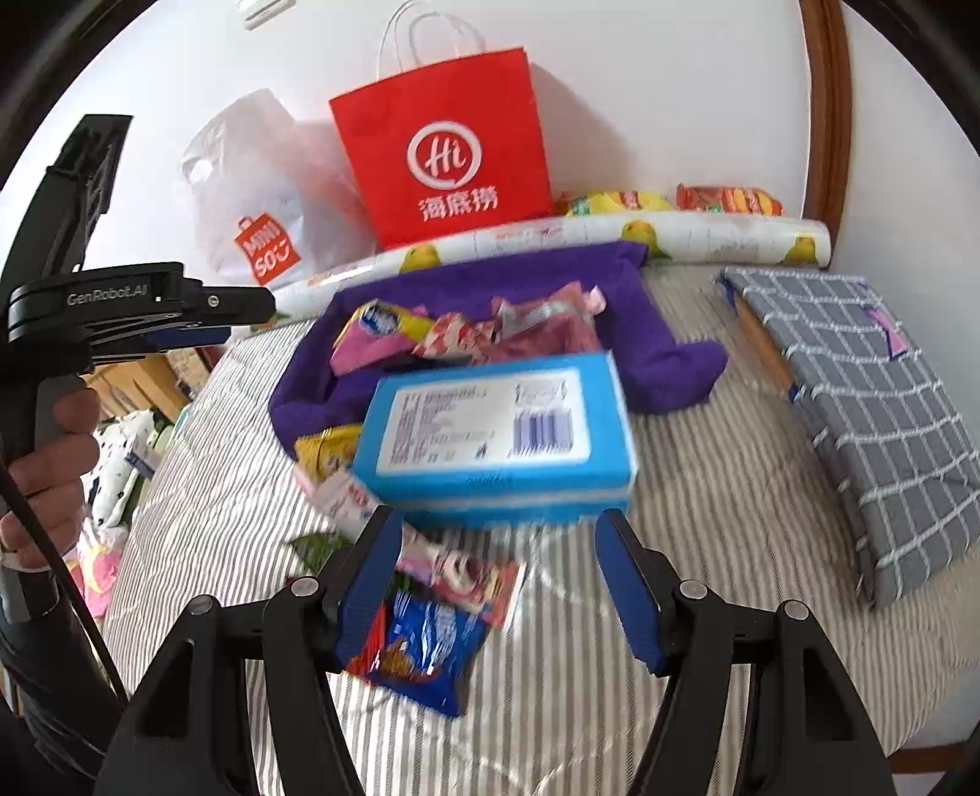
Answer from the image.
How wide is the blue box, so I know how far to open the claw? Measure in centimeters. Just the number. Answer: 9.6
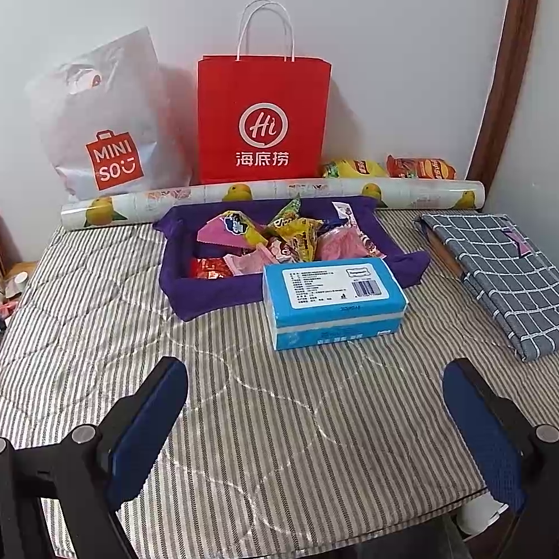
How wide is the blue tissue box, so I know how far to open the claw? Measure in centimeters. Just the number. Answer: 9.7
